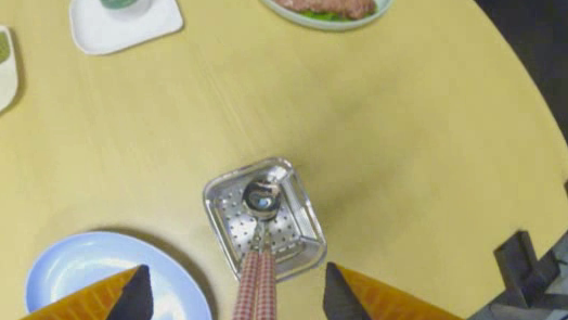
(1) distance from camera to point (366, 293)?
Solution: 0.121m
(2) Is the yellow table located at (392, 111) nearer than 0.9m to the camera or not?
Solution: yes
